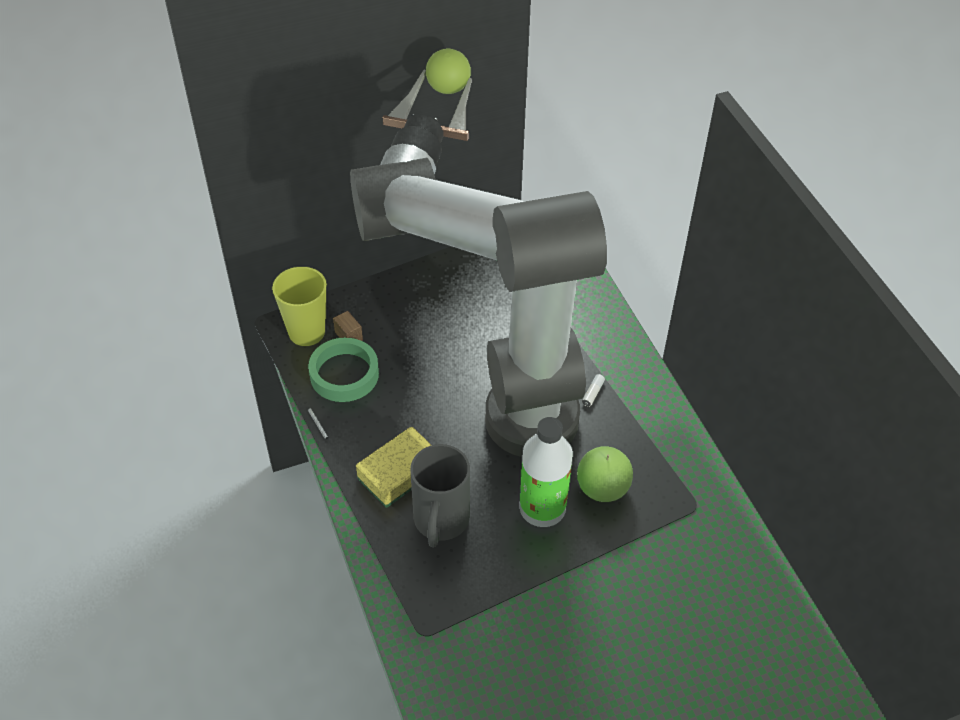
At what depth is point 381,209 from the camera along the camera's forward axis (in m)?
1.578

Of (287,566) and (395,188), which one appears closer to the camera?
(395,188)

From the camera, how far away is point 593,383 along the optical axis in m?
1.656

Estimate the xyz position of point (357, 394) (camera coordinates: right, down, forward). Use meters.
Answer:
(-0.170, 0.048, 1.644)

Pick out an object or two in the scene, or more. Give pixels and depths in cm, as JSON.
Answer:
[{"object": "bottle", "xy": [545, 474], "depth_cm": 143.1}, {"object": "cup", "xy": [306, 316], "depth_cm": 165.1}]

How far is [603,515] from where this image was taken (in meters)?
1.536

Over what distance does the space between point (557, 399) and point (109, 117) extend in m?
2.144

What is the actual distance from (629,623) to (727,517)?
205 millimetres

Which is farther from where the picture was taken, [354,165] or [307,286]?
[354,165]

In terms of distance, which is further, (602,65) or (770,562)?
(602,65)

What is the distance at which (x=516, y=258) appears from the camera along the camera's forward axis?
4.229 ft

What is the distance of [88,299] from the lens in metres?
2.800

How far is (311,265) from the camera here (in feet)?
6.838

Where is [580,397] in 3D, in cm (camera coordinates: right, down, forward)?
(13.0, 4.9, 153.6)

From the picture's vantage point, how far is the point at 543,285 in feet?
4.373

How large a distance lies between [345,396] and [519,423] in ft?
0.814

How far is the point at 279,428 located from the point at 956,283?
1.652 metres

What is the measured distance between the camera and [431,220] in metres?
1.480
